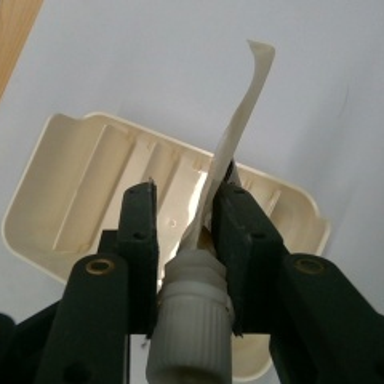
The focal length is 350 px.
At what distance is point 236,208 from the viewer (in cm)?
9.4

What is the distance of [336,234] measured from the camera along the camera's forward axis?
0.318 metres

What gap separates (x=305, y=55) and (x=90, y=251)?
0.280 meters

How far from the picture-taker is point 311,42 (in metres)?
0.337

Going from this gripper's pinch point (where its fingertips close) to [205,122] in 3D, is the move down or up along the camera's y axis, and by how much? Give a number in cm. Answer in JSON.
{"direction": "up", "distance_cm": 7.6}

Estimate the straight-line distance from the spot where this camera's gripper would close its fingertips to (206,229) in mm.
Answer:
11

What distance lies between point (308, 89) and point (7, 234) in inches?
11.72

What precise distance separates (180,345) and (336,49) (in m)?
0.334

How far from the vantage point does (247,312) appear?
0.268 feet

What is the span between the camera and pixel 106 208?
349 mm

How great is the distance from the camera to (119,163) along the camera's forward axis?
1.122 feet

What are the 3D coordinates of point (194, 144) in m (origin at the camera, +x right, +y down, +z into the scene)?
(0.001, -0.047, 0.348)

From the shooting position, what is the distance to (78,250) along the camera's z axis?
1.081 ft

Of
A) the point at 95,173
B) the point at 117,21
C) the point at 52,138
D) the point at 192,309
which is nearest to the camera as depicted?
the point at 192,309

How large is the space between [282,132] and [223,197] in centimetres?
24.8

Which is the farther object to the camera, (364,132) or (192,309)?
(364,132)

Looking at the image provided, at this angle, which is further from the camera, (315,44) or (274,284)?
(315,44)

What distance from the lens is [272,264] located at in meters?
0.080

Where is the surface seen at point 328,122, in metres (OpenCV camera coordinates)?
(0.121, -0.062, 0.329)

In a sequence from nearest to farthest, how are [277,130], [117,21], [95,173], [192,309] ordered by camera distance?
[192,309] < [95,173] < [277,130] < [117,21]

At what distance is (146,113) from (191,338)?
310 millimetres

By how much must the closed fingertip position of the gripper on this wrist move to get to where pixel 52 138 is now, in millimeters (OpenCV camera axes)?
(-115, -54, 172)

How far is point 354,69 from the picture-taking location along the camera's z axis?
32.9cm

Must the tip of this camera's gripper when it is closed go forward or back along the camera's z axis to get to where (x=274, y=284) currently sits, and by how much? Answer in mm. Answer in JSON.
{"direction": "back", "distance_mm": 33}

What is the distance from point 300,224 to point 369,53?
164 millimetres

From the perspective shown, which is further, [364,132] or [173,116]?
[173,116]

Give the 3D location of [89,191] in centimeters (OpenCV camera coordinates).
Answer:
(-9.5, -0.1, 31.2)
